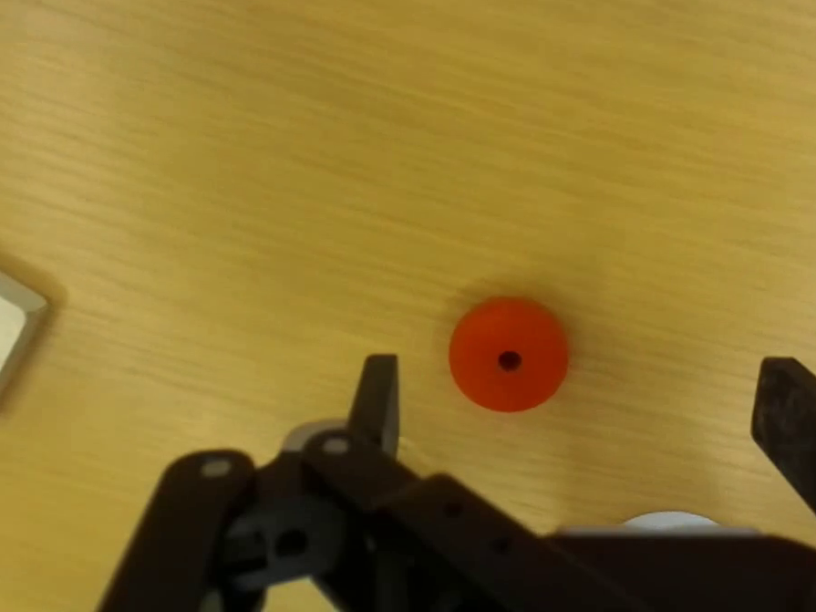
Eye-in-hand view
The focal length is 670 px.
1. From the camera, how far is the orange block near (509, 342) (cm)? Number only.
20.7
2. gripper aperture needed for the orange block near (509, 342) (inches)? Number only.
1.5
